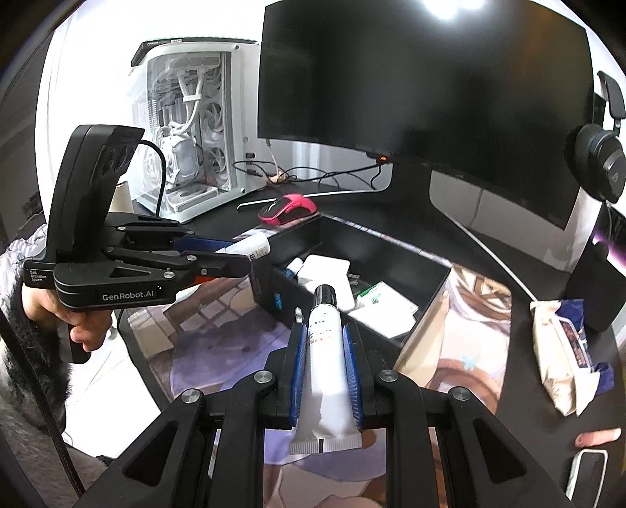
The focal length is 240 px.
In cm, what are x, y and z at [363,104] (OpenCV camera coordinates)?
(6.2, -26.4, 30.5)

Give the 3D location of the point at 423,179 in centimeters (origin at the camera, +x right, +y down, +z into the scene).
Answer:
(21.0, -19.6, 45.2)

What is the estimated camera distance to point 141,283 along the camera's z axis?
104 mm

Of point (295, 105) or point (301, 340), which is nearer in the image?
point (301, 340)

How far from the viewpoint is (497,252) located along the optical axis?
15.08 inches

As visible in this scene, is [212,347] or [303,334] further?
[212,347]

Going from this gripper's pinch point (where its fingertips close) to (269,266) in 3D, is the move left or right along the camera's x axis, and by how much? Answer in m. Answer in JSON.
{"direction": "left", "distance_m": 0.048}

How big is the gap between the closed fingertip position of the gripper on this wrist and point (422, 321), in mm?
92

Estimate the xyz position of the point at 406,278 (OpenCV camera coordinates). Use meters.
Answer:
(0.091, 0.007, 0.253)

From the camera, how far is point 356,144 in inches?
13.88

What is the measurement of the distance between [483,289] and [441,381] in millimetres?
180

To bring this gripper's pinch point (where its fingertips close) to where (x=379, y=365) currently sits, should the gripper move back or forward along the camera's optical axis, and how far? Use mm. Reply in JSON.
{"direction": "back", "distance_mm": 42}

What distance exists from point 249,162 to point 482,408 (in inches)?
23.51

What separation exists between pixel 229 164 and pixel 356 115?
1.054ft

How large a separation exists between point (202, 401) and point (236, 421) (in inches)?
0.69

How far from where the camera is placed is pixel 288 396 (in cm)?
7.2

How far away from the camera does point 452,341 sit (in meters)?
0.228

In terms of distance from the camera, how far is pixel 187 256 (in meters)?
0.142

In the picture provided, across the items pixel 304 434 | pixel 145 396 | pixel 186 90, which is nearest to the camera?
pixel 304 434

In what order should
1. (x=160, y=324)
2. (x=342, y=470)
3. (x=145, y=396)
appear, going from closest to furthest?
(x=342, y=470)
(x=145, y=396)
(x=160, y=324)

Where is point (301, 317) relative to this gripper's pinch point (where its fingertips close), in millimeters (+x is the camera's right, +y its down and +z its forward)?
(-21, 4, 80)

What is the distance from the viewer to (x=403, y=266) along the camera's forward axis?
24.9 cm

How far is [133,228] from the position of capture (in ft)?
0.487

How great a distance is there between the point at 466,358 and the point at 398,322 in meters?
0.091

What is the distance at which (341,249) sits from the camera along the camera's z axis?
29.9cm

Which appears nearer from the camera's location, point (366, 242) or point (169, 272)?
point (169, 272)

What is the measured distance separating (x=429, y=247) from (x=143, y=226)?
399 millimetres
